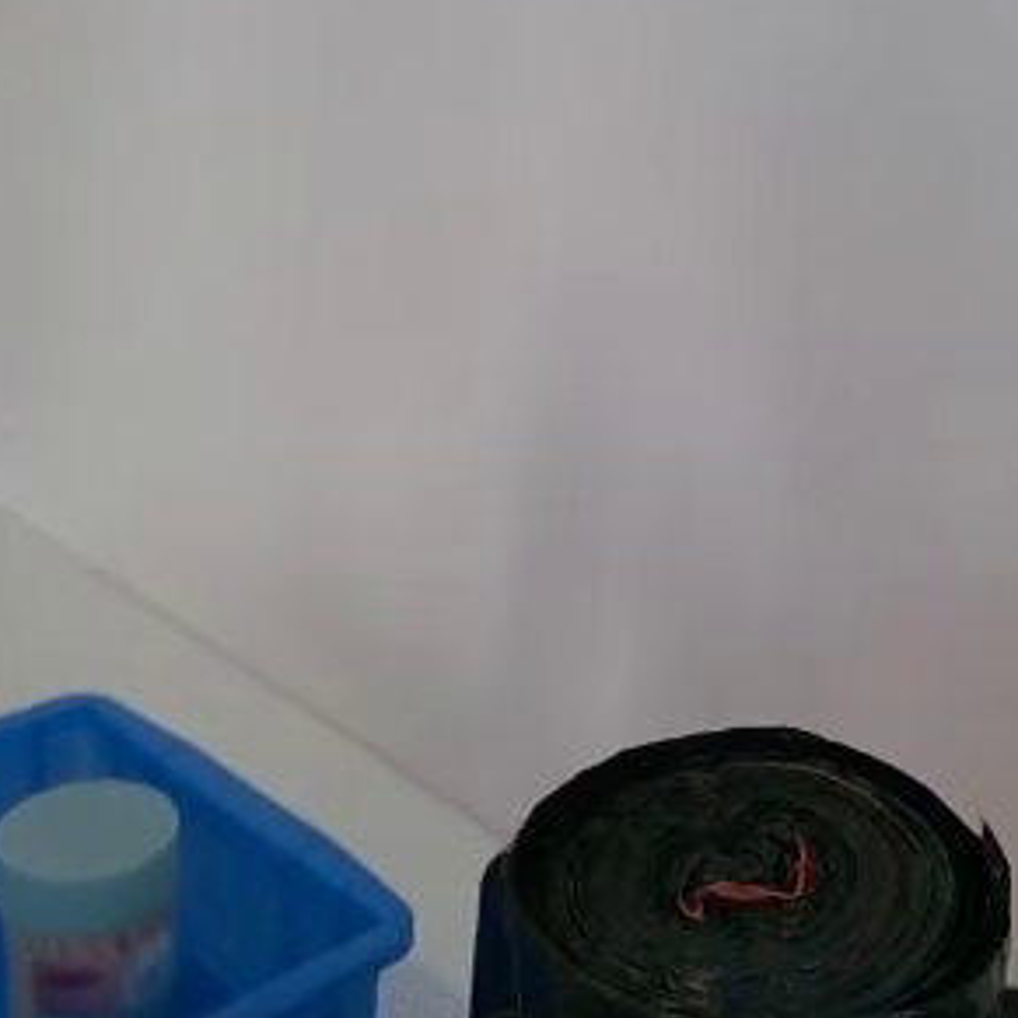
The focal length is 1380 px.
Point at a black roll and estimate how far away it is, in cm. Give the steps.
Position in the image: (753, 918)
Opposite edges: (519, 983), (1002, 983)
Apparent span = 1002 - 519 = 483 px
Actual span ≈ 4.1 cm
Distance = focal length · actual span / apparent span = 1380 · 4.1 / 483 = 11.7 cm
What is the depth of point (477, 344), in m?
0.507
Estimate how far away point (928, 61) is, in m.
0.375
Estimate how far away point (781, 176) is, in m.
0.412
